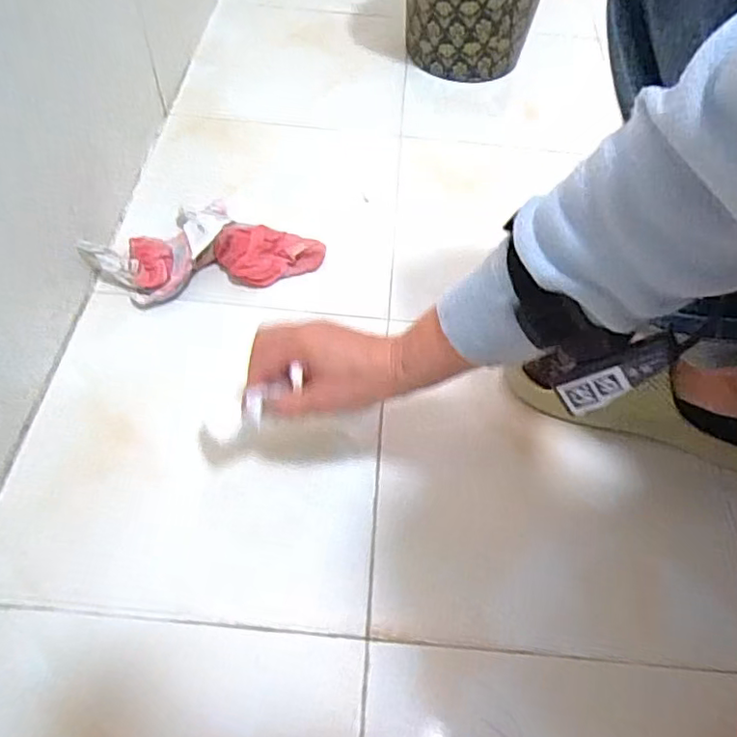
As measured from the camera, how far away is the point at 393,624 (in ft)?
1.433

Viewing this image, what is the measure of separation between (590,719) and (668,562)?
5.67 inches

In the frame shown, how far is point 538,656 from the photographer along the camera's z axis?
429 mm

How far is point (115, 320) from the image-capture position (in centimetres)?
57.4

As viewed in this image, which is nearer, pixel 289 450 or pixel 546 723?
pixel 546 723

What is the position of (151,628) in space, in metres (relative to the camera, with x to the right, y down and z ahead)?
(-0.155, 0.187, 0.423)

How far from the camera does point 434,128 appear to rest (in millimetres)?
786

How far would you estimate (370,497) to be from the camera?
496mm

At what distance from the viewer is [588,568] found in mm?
479

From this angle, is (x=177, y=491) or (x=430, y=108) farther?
(x=430, y=108)

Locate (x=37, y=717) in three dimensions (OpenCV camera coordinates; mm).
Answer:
(-218, 230, 388)

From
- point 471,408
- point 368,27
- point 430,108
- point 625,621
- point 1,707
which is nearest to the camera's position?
point 1,707

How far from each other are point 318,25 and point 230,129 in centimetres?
30.1

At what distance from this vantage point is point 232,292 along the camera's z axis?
0.611 meters

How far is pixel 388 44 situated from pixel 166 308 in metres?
0.573

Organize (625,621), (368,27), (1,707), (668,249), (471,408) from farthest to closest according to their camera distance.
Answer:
1. (368,27)
2. (471,408)
3. (625,621)
4. (1,707)
5. (668,249)

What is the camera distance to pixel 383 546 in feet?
1.560

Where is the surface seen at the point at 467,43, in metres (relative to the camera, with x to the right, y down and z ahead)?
(0.135, -0.442, 0.802)

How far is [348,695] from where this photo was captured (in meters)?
0.410

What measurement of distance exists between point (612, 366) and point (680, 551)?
9.69 inches

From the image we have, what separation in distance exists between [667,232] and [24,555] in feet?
1.570

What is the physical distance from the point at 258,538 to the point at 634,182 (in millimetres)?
363
